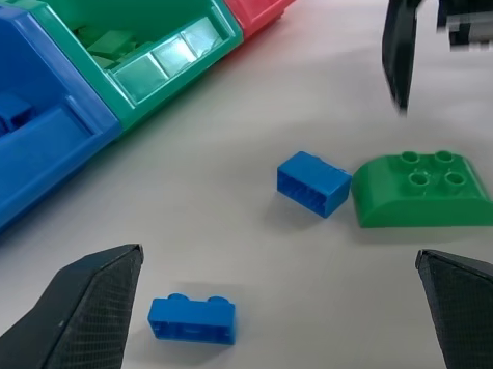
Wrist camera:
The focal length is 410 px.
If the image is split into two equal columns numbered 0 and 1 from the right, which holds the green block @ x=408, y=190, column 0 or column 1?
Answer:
column 0
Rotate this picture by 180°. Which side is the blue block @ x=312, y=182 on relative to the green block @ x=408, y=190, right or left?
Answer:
right
